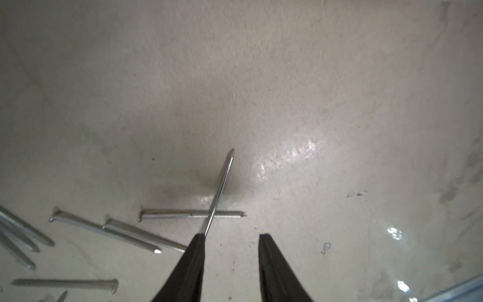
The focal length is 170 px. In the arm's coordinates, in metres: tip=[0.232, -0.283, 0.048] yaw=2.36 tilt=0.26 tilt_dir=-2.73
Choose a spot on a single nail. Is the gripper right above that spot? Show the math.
Single nail: at (220, 188)
Spot straight below the gripper: (232, 212)
Error right in the image ≈ -0.008 m
Error up in the image ≈ 0.018 m
Image right, in the arm's axes = (cos(yaw), sin(yaw)) = (cos(2.36), sin(2.36)) = (-0.710, 0.704)
Image up, in the arm's axes = (-sin(yaw), cos(yaw)) = (-0.704, -0.710)
Move = error right × image right + error up × image up = -0.008 × (-0.710, 0.704) + 0.018 × (-0.704, -0.710) = (-0.007, -0.018) m
New position = tip + move = (0.232, -0.283) + (-0.007, -0.018) = (0.225, -0.301) m
Length of the move = √((-0.007)² + (-0.018)²) = 0.019 m
Lined up (within 0.02 m)? 0.019 < 0.02, so yes
